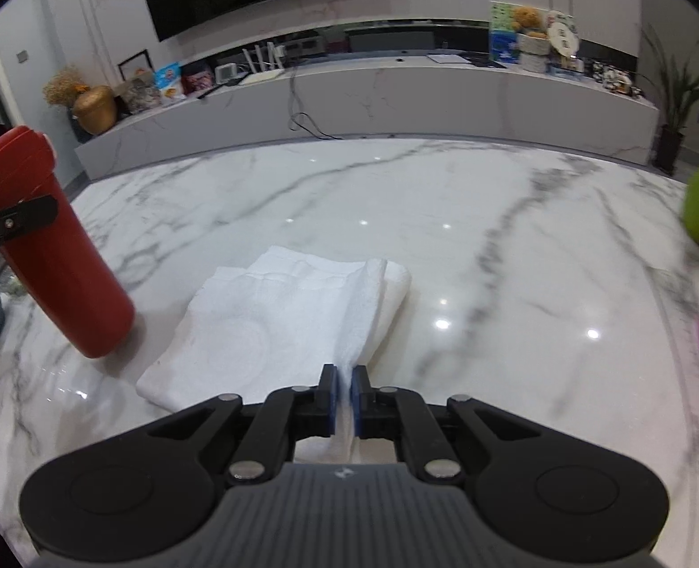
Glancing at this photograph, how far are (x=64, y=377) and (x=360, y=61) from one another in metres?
1.526

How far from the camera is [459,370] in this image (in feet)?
0.605

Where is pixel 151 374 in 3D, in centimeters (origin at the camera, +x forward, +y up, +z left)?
(18.6, -5.8, 13.0)

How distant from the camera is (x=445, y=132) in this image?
128.2 cm

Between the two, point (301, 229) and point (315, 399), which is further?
point (301, 229)

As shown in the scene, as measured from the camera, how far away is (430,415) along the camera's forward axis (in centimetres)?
7.7

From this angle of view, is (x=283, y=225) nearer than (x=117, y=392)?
No

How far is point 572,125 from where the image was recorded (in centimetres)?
106.3

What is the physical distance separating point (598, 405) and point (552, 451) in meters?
0.144

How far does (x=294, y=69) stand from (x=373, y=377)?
1566 mm

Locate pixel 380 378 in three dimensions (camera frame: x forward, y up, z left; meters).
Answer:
(0.189, -0.055, -0.018)

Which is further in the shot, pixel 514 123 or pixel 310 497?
pixel 514 123

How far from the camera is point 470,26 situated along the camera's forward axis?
3.621ft

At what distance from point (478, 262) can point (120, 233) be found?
420 mm

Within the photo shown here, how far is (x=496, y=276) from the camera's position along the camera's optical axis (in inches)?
8.92

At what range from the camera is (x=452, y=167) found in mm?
334

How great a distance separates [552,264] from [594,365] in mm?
90

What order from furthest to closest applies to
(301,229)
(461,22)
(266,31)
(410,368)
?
1. (266,31)
2. (461,22)
3. (301,229)
4. (410,368)

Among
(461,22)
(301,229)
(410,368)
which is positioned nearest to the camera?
(410,368)

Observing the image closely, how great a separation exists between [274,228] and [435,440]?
26.7 cm

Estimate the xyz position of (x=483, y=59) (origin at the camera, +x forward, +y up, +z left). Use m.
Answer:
(1.130, 0.983, -0.584)

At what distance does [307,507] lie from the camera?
45 millimetres

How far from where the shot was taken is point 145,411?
18.8 cm
